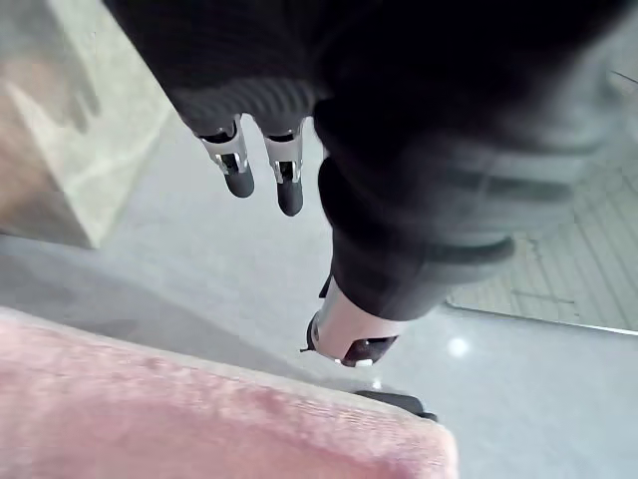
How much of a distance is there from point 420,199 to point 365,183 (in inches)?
0.50

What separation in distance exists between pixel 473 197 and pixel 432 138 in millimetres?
15

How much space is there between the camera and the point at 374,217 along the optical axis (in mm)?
74

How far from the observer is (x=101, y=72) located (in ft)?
0.523

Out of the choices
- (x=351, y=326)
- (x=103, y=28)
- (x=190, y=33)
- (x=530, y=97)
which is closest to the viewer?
(x=530, y=97)

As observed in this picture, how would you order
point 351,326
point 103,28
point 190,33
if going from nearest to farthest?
1. point 190,33
2. point 351,326
3. point 103,28

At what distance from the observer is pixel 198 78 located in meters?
0.083

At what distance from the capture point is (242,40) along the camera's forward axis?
0.071m

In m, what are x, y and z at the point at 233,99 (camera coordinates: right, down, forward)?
(-0.028, -0.045, 0.090)

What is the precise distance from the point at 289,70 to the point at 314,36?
14mm

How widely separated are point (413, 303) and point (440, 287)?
0.011m

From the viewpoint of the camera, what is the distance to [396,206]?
0.224ft

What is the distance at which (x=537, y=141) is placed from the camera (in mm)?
53

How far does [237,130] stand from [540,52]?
4.61 inches

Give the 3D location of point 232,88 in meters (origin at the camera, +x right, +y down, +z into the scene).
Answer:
(-0.027, -0.046, 0.086)

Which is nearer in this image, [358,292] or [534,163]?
[534,163]

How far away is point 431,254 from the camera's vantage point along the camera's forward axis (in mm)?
71

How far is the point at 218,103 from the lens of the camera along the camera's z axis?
0.093 metres

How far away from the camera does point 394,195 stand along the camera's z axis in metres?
0.067

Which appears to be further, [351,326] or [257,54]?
[351,326]

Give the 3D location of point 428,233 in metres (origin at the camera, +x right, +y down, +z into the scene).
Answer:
(0.023, -0.004, 0.069)

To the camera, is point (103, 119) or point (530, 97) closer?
point (530, 97)

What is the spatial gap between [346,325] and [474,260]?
52mm
